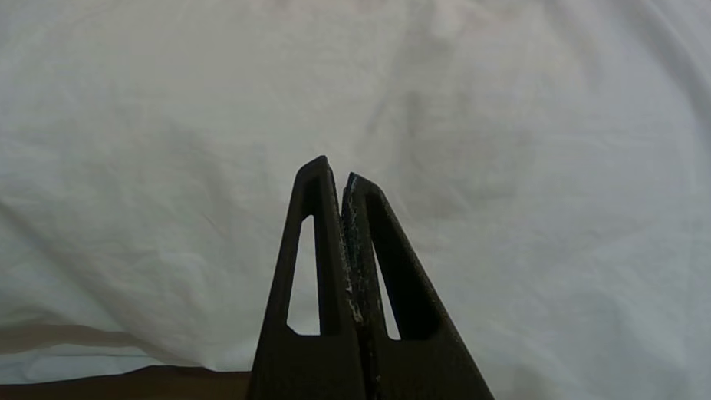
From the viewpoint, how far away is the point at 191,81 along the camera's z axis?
0.297 metres

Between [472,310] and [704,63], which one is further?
[704,63]

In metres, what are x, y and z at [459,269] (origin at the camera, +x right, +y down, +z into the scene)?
(0.060, 0.041, 0.300)

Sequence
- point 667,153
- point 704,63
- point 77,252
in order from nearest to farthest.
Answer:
1. point 77,252
2. point 667,153
3. point 704,63

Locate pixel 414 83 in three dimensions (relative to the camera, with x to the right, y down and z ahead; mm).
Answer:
(35, -72, 314)

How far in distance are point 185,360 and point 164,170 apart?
0.126 m

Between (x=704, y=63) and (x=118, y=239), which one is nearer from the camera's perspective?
(x=118, y=239)

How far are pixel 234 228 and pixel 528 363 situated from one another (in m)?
0.195

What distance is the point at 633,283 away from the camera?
11.90 inches

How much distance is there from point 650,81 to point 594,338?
0.548 ft

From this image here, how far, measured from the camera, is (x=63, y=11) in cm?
31.2

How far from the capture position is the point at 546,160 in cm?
30.5

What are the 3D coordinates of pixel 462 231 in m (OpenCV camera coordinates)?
(0.062, 0.019, 0.301)

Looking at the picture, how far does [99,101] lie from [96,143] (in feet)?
0.086

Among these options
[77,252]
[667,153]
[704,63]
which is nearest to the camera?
[77,252]

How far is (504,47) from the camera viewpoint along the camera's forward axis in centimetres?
32.7

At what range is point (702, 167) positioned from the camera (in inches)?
12.71

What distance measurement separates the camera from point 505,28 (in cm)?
33.5

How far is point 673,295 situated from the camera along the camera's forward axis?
0.304 metres

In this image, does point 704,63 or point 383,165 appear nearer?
point 383,165

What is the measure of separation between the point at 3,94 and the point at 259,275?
0.633 feet

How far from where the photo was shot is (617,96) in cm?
32.6

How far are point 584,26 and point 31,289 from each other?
40.5 cm
